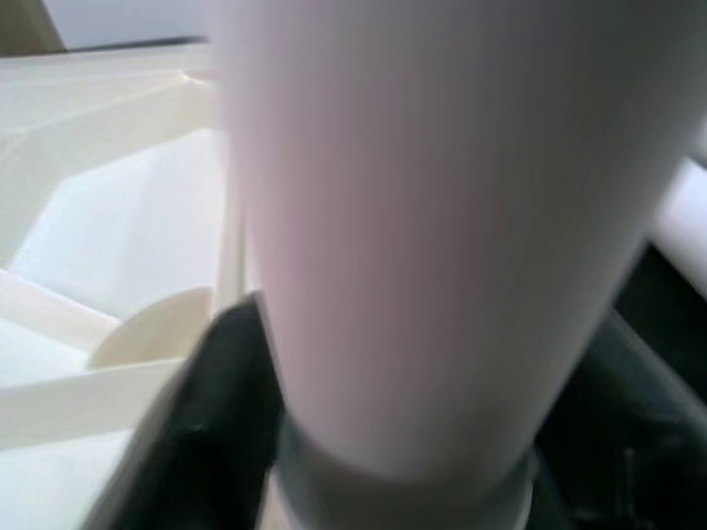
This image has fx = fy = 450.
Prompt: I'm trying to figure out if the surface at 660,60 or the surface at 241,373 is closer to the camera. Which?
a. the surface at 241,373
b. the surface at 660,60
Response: b

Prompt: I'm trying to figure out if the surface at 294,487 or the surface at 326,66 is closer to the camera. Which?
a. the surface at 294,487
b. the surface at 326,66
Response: b

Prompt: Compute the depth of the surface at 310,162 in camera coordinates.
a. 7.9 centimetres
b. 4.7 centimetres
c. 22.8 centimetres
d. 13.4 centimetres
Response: b

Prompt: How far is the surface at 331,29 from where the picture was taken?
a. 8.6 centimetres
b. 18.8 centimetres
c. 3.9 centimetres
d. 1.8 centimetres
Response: c

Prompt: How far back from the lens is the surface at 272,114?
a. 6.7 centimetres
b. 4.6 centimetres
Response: b

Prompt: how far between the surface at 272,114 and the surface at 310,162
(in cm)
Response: 0.6 centimetres

